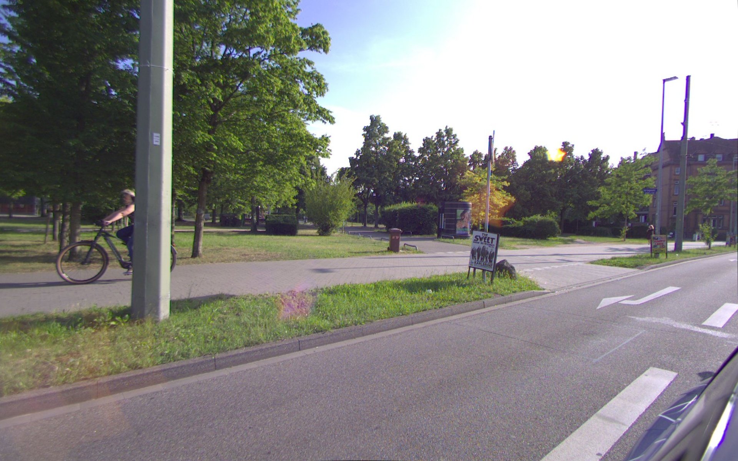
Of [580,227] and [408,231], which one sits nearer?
[408,231]

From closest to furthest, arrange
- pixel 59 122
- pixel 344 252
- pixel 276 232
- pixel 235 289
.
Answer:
pixel 235 289
pixel 59 122
pixel 344 252
pixel 276 232

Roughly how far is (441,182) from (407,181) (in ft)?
25.5

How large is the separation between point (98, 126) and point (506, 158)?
52470 millimetres

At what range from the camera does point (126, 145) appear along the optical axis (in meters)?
17.5

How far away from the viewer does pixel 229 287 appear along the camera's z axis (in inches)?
269

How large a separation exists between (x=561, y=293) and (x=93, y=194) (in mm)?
11513

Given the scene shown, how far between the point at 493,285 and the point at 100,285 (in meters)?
7.75

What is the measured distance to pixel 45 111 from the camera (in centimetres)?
797

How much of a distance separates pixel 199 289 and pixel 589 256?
54.9 feet

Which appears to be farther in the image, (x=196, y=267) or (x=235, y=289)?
(x=196, y=267)

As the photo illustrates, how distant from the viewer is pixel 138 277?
4836mm

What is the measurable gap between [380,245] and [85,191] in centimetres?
1196

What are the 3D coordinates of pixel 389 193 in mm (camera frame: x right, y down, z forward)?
(3173, -3822, 47090)

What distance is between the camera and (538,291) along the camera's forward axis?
858 cm

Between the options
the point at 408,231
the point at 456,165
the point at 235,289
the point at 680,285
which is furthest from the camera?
the point at 456,165

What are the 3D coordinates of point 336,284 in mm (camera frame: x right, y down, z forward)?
(-542, 1084, 7425)

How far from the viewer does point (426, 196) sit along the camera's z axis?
51.6 m

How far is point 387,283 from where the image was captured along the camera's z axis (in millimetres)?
7864

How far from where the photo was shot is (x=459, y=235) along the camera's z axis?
2726 centimetres

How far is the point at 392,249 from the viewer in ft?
49.9

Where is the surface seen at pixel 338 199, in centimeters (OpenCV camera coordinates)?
(-196, -196, 2880)

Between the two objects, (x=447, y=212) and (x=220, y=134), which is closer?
(x=220, y=134)
